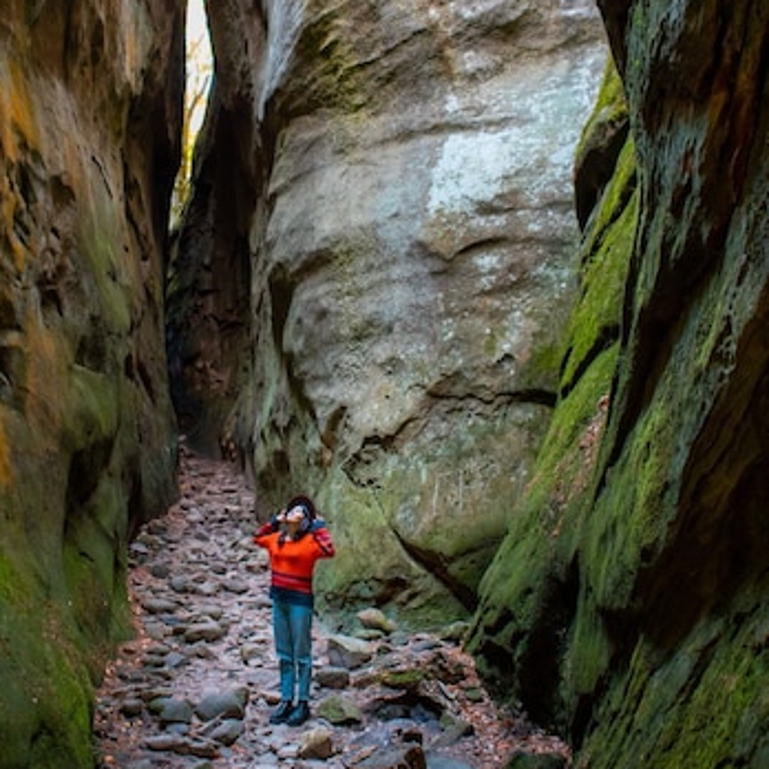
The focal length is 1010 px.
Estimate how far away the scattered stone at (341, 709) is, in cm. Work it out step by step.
Opposite edges: (314, 712), (361, 712)
True span ≈ 35.1 cm
Span in the image = 361 - 314 = 47 px
Distance from the camera = focal length × true span / span in the image = 1010 × 35.1 / 47 = 754.3 cm
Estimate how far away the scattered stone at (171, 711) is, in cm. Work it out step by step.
Opposite edges: (150, 710), (193, 710)
True span ≈ 31.7 cm
Span in the image = 193 - 150 = 43 px
Distance from the camera = focal length × true span / span in the image = 1010 × 31.7 / 43 = 744.6 cm
